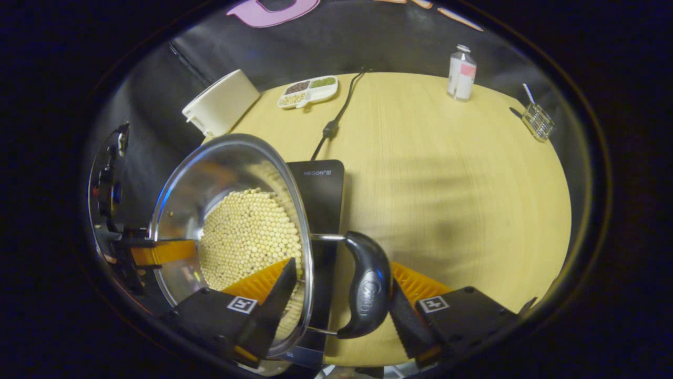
Question: Is the spot at 248,181 less than 90 millimeters from the camera? Format: JSON
Answer: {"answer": false}

Question: Tell me if the spot at 299,173 is farther away than the spot at 431,299. Format: JSON
Answer: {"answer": true}

Question: How far away from the viewer does the spot at 452,195 sit? Answer in millimetres. No need to be exact. Format: JSON
Answer: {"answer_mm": 195}

Question: Work out how far the spot at 478,176 is from the spot at 343,72. Answer in millimetres. No need to be exact. Format: JSON
Answer: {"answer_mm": 482}

Question: the spot at 343,72 vs the spot at 351,197, which is further away
Format: JSON
Answer: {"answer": "spot at 343,72"}

Question: How far would I have to move to get from the spot at 248,181 to the spot at 431,299 in a straight line? Answer in millimetres. No need to be exact. Format: JSON
Answer: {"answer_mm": 222}

